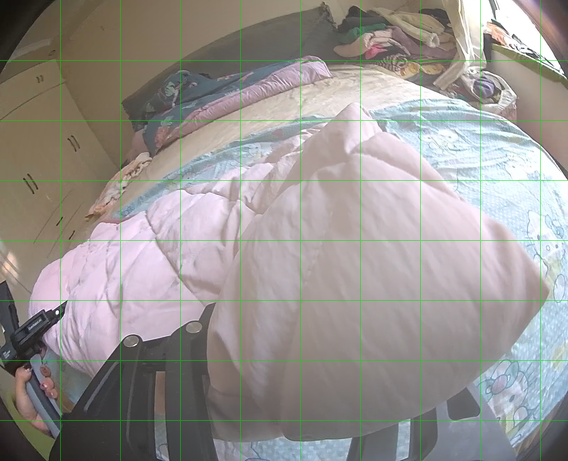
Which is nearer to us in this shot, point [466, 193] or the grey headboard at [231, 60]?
point [466, 193]

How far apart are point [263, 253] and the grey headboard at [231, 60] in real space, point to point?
202.8 centimetres

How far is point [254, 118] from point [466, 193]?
76.5 centimetres

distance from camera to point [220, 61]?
139.8 centimetres

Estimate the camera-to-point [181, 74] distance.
106.5 centimetres

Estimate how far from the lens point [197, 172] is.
53.1 centimetres

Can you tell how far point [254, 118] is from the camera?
75.8 centimetres

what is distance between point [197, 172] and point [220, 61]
160.8 centimetres

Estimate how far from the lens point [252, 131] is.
63.6 centimetres

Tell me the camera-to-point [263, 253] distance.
7.8 centimetres

